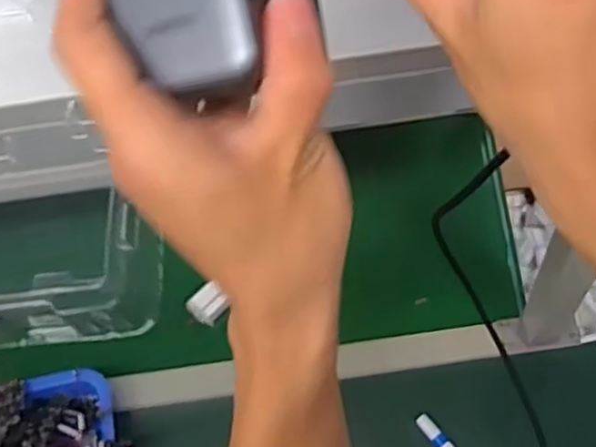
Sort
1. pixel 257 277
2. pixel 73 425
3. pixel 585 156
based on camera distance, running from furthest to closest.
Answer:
pixel 73 425 → pixel 257 277 → pixel 585 156

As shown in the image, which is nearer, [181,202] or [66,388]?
[181,202]

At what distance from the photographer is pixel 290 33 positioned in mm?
220

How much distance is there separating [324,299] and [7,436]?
67.1 centimetres

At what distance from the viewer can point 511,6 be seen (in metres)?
0.205

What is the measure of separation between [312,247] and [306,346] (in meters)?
0.041

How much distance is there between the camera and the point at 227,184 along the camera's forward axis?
0.230 meters

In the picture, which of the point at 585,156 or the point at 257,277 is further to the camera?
the point at 257,277

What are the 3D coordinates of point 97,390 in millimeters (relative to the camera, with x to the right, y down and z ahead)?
(-229, 197, 838)

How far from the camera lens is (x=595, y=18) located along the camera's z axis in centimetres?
19.9

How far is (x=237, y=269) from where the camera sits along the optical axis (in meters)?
0.244

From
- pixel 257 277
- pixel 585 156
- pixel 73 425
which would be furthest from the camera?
pixel 73 425

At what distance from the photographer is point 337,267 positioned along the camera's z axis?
255 millimetres

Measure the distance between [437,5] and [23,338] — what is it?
0.741ft

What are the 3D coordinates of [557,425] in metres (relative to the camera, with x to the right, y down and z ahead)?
(0.296, 0.231, 0.729)

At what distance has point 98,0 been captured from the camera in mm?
239

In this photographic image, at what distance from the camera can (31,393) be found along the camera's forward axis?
0.847 m

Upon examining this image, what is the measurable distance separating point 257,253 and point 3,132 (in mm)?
193

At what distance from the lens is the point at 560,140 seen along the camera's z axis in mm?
219

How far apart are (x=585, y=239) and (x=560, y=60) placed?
2.73 inches

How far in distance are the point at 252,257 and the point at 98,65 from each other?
75 mm

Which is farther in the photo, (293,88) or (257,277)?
(257,277)

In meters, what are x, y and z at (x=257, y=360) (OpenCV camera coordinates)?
(-0.015, 0.052, 0.264)
